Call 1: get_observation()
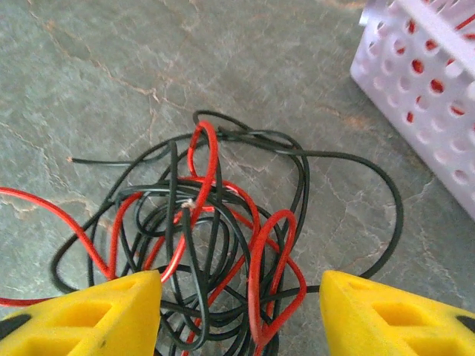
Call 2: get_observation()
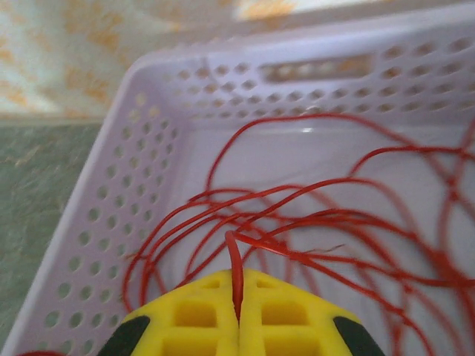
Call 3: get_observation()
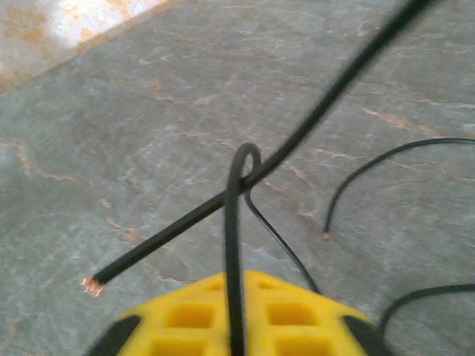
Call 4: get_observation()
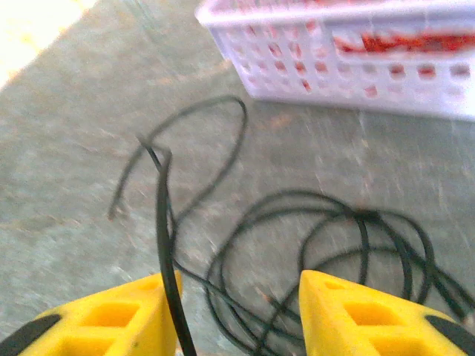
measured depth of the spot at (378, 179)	17.5 centimetres
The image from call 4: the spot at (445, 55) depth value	14.2 centimetres
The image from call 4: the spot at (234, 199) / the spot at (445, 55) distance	14.4 centimetres
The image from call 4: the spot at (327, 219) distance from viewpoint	17.1 centimetres
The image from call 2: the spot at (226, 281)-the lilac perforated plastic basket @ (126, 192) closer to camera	the spot at (226, 281)
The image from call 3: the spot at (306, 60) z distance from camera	28.2 centimetres
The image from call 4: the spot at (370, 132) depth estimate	19.5 centimetres
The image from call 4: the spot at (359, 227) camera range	16.1 centimetres
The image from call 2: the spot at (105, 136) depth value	18.4 centimetres
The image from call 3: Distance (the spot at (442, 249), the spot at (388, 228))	2.8 centimetres
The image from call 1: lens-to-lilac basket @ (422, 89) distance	15.5 centimetres
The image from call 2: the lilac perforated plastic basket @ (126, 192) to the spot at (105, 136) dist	4.0 centimetres
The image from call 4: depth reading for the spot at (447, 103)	16.8 centimetres
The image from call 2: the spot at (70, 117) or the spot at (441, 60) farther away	the spot at (70, 117)
